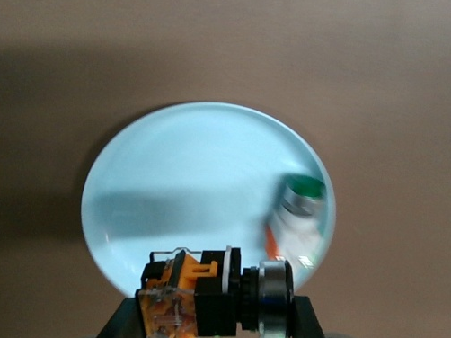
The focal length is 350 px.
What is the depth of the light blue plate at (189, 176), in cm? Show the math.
Actual size ≈ 17.7 cm
Edges: (82, 214), (325, 168)
Size in the image = √((325 - 82)² + (214 - 168)²) = 247 px
Depth = focal length × actual size / size in the image = 350 × 17.7 / 247 = 25.1 cm
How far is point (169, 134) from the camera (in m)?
0.241
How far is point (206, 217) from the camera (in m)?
0.273
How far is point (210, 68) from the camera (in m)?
0.227
